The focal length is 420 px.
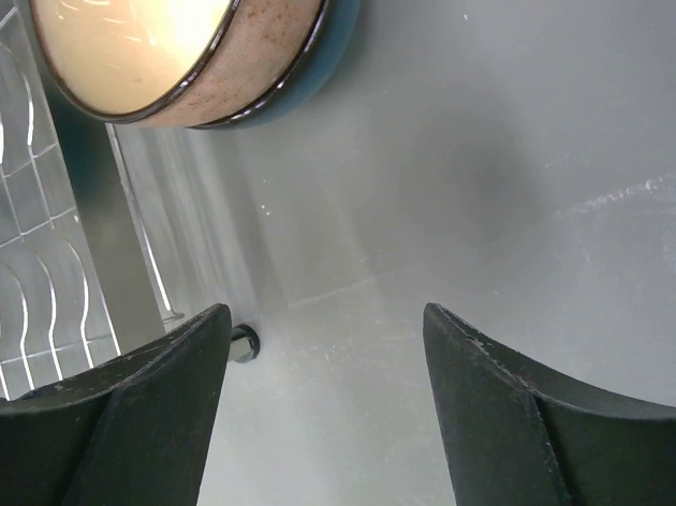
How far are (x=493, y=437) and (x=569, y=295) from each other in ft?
0.394

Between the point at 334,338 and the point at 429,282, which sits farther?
the point at 334,338

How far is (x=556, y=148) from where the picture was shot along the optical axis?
0.176 meters

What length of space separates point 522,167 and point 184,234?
0.207 meters

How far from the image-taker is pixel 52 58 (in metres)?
0.162

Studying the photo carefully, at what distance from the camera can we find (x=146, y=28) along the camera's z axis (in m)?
0.179

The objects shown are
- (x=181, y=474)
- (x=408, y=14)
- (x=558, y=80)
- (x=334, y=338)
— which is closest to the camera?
(x=181, y=474)

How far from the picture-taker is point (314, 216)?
0.762ft

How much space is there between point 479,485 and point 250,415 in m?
0.208

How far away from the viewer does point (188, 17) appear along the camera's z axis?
0.186 meters

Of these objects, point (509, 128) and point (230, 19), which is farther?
point (509, 128)

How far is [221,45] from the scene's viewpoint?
0.119m

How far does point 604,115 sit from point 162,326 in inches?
8.42

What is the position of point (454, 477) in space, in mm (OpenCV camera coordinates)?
(31, 61, 112)

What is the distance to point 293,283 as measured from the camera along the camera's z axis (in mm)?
244

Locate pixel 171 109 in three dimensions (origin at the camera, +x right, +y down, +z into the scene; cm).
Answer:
(-5.4, -4.6, 13.5)

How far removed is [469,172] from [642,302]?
89mm

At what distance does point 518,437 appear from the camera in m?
0.073

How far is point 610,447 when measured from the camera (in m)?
0.050

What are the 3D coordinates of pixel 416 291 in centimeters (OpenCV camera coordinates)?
(4.0, 1.9, 21.2)

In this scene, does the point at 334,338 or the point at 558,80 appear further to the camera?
the point at 334,338

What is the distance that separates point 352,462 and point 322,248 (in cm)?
12.6

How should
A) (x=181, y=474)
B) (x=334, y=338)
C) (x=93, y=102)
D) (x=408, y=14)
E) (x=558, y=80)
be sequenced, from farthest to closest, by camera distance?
(x=334, y=338) → (x=408, y=14) → (x=558, y=80) → (x=93, y=102) → (x=181, y=474)
